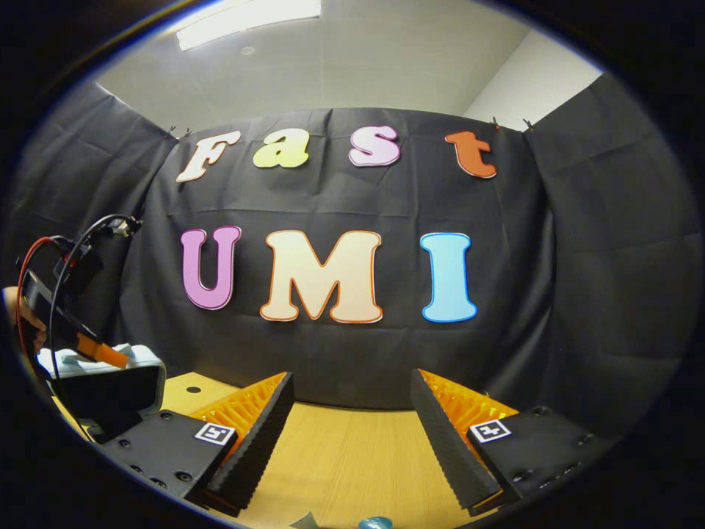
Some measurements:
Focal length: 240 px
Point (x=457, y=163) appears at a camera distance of 31.5 inches.
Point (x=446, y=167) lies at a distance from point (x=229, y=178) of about 34.0 inches.
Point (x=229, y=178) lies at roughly 32.0 inches from the camera.
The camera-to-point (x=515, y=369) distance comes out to 25.9 inches.
